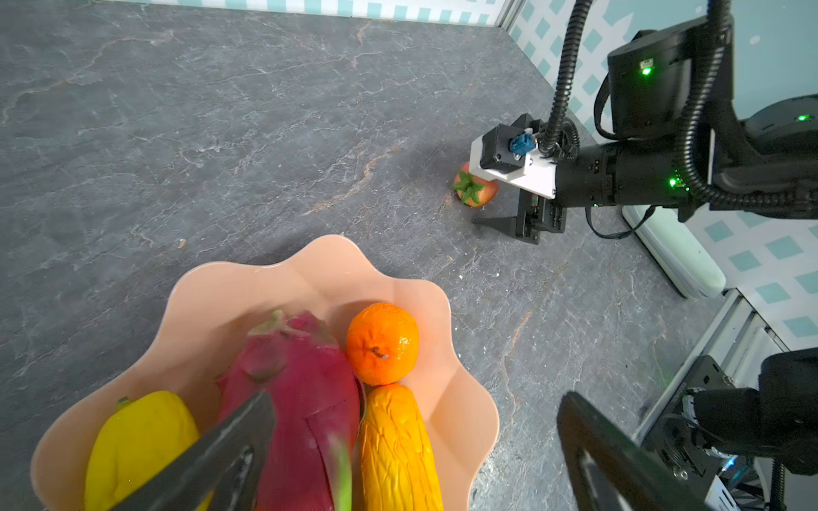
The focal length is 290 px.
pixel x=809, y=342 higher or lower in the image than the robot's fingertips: Higher.
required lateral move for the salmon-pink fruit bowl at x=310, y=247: Left.
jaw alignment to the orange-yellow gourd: 0 in to the left, 4 in down.
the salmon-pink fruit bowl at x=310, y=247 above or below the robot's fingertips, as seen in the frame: Above.
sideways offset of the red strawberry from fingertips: 3 in to the right.
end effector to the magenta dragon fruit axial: 2 in.
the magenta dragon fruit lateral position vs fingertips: 3 in to the left.
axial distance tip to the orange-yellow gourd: 2 in.
